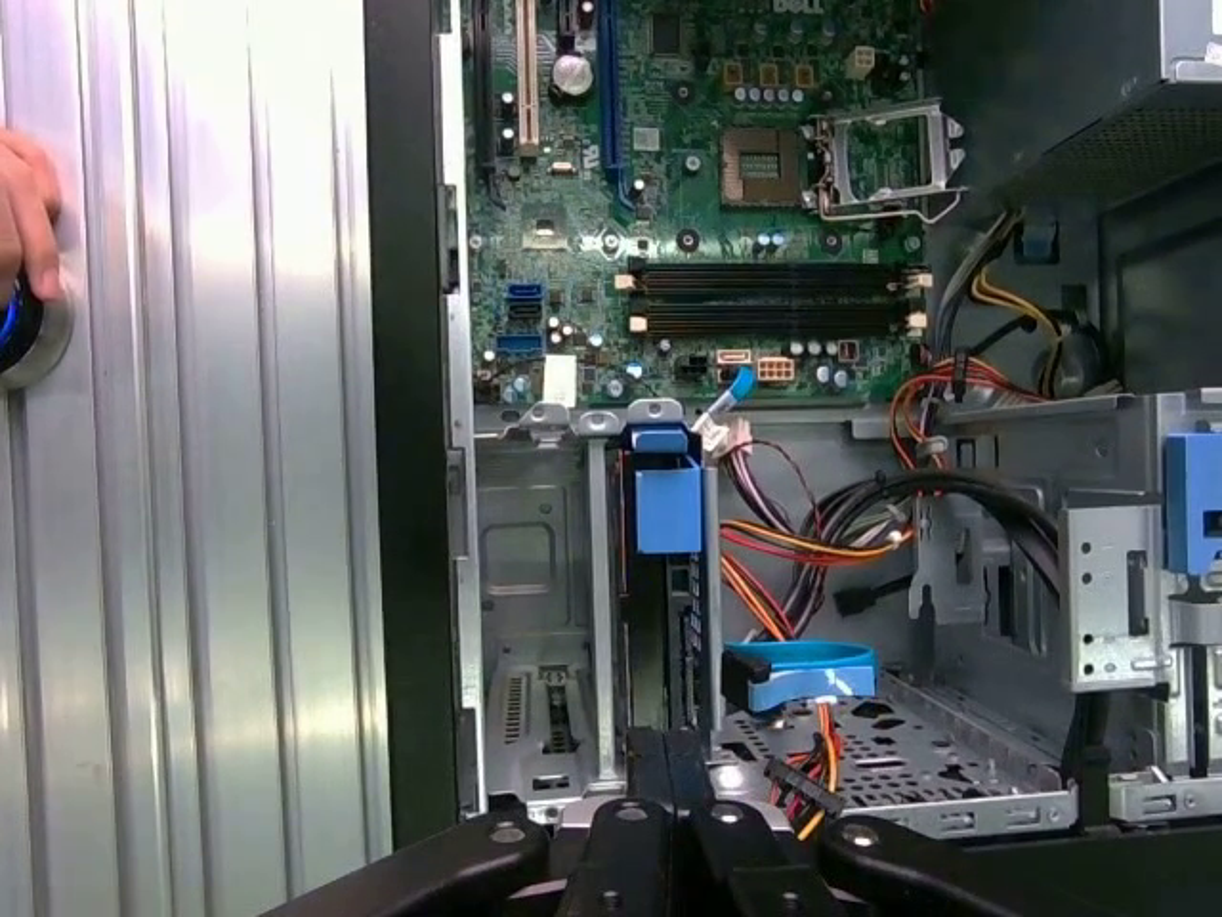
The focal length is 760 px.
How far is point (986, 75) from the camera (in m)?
0.346
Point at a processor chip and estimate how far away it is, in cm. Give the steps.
Location: (760, 157)
Edge pixels: (722, 167), (799, 167)
Span in the image = 799 − 722 = 77 px
True span ≈ 3.9 cm
Depth = focal length × true span ÷ span in the image = 760 × 3.9 ÷ 77 = 38.5 cm
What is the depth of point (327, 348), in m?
0.378
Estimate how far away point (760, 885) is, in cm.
9.0
